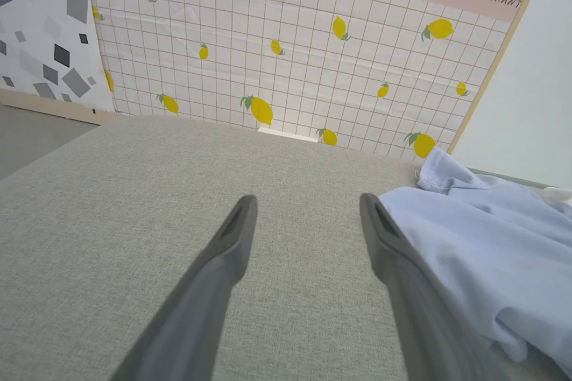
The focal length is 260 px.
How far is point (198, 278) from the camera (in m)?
0.07
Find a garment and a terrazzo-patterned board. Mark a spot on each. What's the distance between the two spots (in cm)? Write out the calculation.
Garment: pixel (535, 269), depth ≈ 23.3 cm
Terrazzo-patterned board: pixel (356, 73), depth ≈ 83.2 cm
Offset across the image ≈ 43.2 cm
Depth offset = 83.2 - 23.3 = 59.9 cm
Total distance = √(offset across the image² + depth offset²) = √(43.2² + 59.9²) = 73.9 cm
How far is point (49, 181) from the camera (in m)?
0.27
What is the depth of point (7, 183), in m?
0.27
